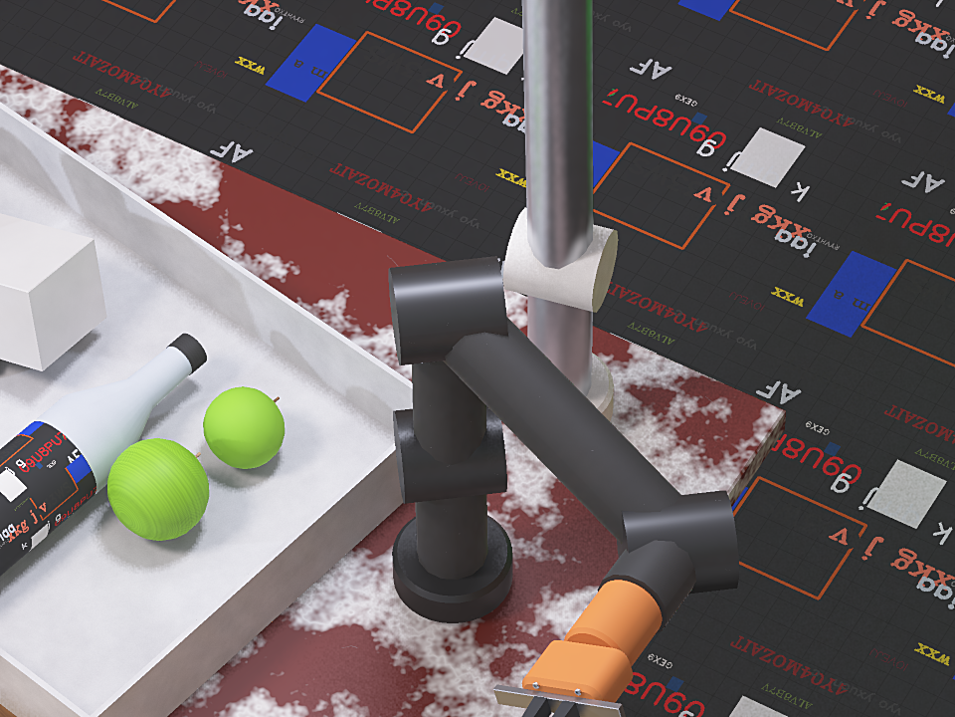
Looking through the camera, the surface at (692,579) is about 285 centimeters away.
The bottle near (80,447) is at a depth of 316 centimeters.
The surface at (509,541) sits 315 centimeters from the camera.
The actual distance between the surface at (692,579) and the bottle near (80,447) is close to 56 centimeters.
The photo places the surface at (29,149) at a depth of 340 centimeters.
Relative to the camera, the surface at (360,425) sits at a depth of 326 centimeters.
